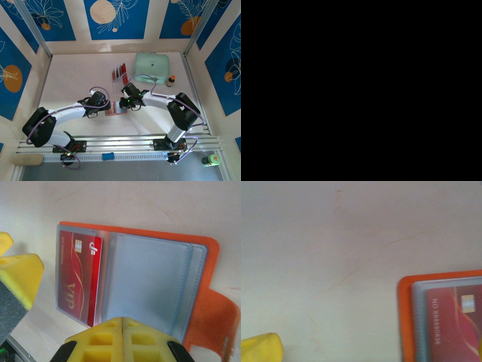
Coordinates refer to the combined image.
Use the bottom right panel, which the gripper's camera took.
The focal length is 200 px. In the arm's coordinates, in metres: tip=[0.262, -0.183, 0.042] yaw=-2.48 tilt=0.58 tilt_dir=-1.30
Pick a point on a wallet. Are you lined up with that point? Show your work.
Wallet: pixel (403, 325)
Spot straight below the gripper: (369, 330)
Gap right in the picture ≈ 0.022 m
Gap up in the picture ≈ 0.002 m
Picture right, in the arm's axes = (cos(yaw), sin(yaw)) = (cos(-2.48), sin(-2.48)) = (-0.789, -0.614)
Picture up, in the arm's axes = (-sin(yaw), cos(yaw)) = (0.614, -0.789)
Move = gap right · picture right + gap up · picture up = 0.022 · (-0.789, -0.614) + 0.002 · (0.614, -0.789) = (-0.016, -0.015) m
Target = tip + move = (0.262, -0.183) + (-0.016, -0.015) = (0.246, -0.198) m
Length of the move = √((-0.016)² + (-0.015)²) = 0.022 m
Lined up (within 0.02 m)? 0.022 ≥ 0.02, so no
